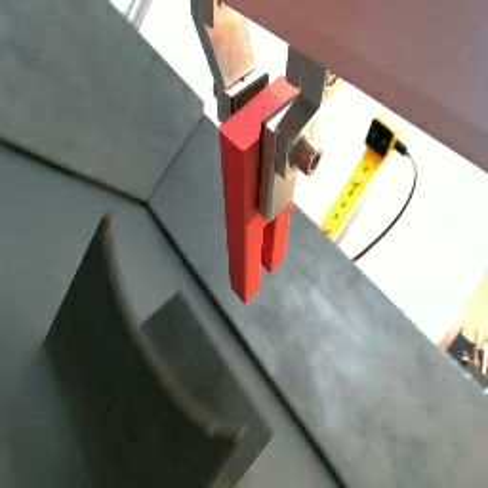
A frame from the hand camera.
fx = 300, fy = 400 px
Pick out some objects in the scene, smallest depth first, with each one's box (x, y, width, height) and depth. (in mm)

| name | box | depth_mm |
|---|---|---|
| black curved plastic part | [46, 217, 196, 271] | 144 |
| small black camera | [366, 118, 29, 38] | 487 |
| yellow perforated bracket | [320, 118, 78, 122] | 529 |

